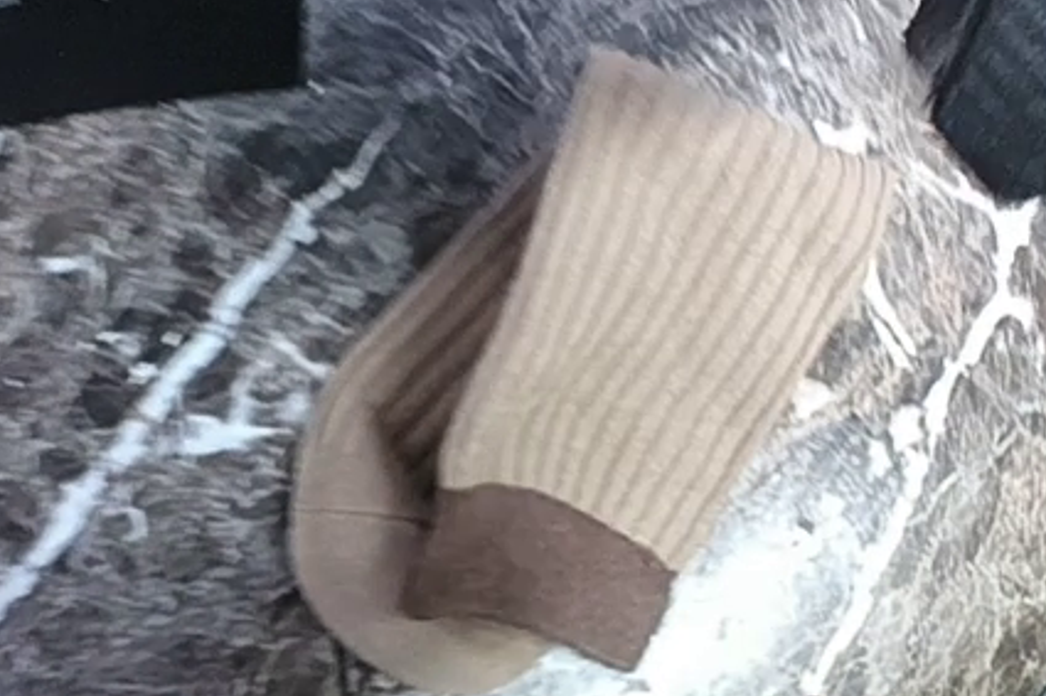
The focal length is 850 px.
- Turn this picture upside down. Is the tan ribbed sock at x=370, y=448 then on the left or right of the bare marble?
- Left
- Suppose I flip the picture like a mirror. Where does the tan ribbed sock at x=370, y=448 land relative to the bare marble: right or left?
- Left
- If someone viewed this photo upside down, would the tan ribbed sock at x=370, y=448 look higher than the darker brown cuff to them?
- No
